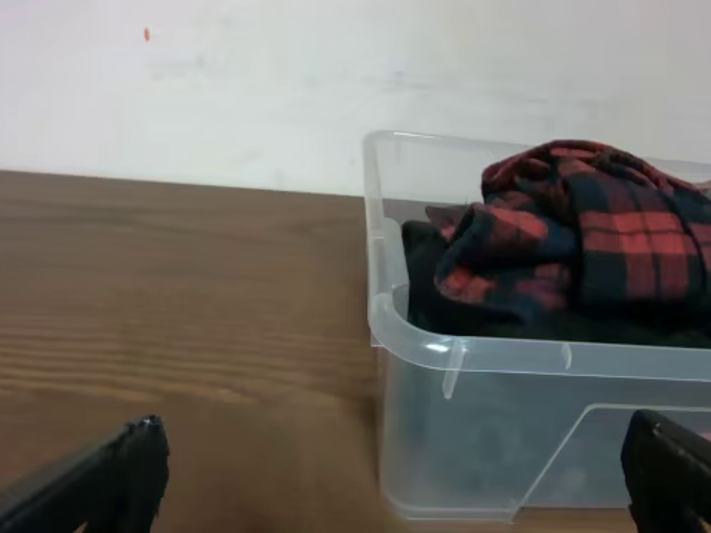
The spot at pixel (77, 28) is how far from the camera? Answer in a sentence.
The image puts the spot at pixel (77, 28) at a depth of 523 mm.
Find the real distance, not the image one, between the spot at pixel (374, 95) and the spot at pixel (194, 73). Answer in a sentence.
The spot at pixel (374, 95) and the spot at pixel (194, 73) sit about 201 mm from each other.
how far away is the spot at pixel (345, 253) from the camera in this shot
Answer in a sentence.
From the viewpoint of this photo, the spot at pixel (345, 253) is 493 mm away.
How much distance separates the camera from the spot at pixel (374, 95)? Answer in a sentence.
The distance between the lens and the spot at pixel (374, 95) is 560 mm.
